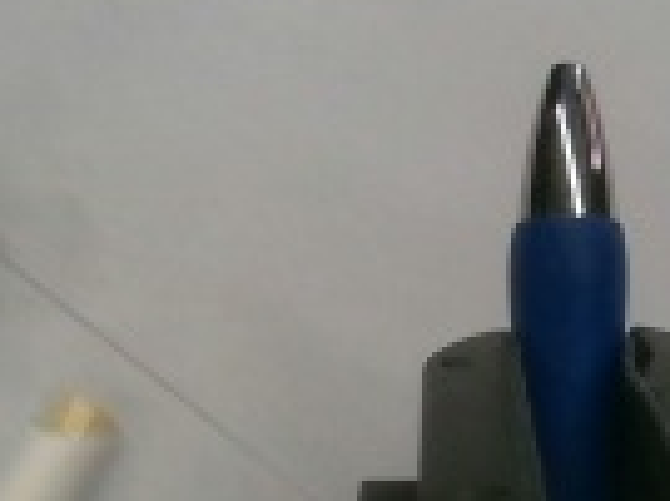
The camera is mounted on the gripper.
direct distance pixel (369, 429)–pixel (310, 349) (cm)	1.8
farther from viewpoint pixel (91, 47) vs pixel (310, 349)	pixel (91, 47)
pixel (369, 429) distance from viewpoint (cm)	17.6
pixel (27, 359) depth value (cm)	19.1
